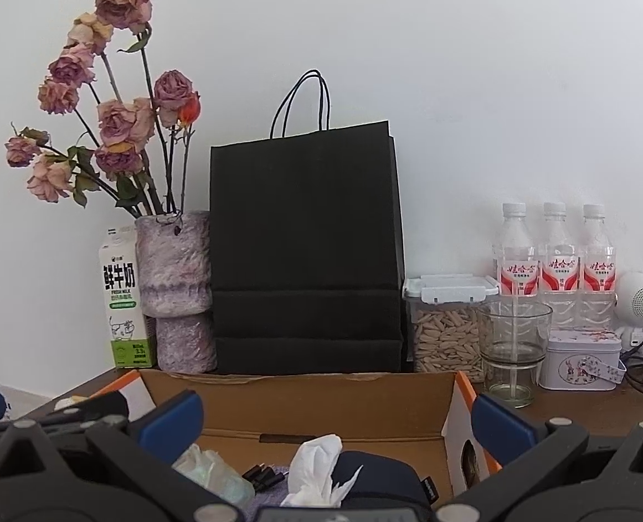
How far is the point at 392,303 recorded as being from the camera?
0.480 m

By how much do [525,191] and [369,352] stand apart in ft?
1.043

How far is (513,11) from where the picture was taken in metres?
0.504

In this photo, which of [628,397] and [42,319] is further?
[42,319]

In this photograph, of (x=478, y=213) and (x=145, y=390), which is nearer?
(x=145, y=390)

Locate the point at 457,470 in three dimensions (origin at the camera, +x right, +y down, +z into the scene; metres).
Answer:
(0.104, 0.160, 0.274)

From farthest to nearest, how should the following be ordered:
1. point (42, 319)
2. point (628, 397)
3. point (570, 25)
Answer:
point (42, 319) > point (570, 25) > point (628, 397)

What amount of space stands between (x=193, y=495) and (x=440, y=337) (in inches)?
17.82

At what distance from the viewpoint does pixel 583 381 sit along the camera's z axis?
404mm

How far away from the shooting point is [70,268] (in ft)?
2.485

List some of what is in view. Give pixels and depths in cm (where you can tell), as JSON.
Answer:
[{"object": "dark blue pouch", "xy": [382, 474], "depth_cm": 24.9}, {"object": "glass", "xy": [513, 352]}, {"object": "seed jar", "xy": [449, 335], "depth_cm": 47.2}, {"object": "tin", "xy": [582, 360], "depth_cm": 40.4}, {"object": "white tissue", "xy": [316, 468], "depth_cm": 22.2}]

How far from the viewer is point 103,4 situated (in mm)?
344

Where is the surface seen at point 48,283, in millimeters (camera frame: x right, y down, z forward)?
(-618, 37, 783)

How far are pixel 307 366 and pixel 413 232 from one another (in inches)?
9.42

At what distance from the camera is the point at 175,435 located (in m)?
0.103

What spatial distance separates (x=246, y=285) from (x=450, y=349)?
0.893ft

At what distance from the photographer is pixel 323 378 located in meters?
0.362

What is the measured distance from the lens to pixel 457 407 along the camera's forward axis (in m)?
0.317
